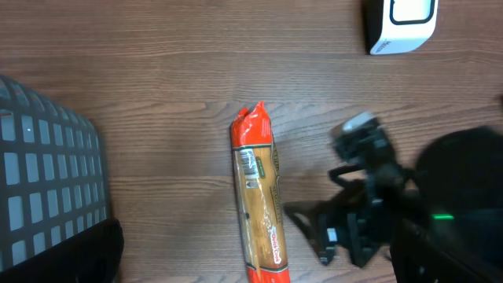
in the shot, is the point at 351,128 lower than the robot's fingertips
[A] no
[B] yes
A
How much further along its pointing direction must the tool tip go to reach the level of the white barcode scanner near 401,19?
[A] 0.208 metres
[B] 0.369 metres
B
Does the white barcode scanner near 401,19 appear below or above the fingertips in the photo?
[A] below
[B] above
B
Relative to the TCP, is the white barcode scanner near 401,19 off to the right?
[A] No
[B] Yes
B
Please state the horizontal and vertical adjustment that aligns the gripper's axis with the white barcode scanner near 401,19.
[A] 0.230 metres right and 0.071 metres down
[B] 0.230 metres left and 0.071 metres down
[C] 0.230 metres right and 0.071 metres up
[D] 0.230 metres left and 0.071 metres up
C
